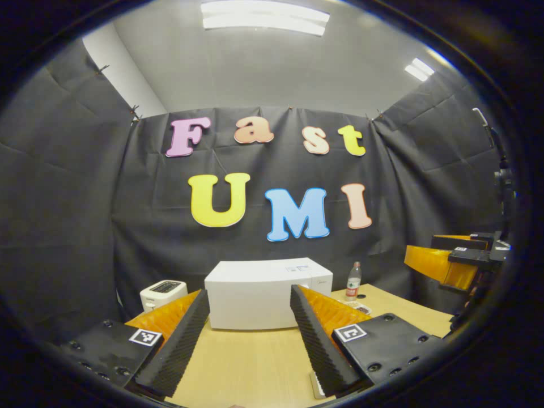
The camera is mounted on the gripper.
* **the plastic bottle near <353, 280> distance from the white microwave near <252, 294>:** 50 cm
* **the white microwave near <252, 294> camera depth:** 52 cm
* **camera-nearest of the plastic bottle near <353, 280> and the spot at <327, 185>:** the plastic bottle near <353, 280>
* **camera range to the spot at <251, 81>:** 210 cm
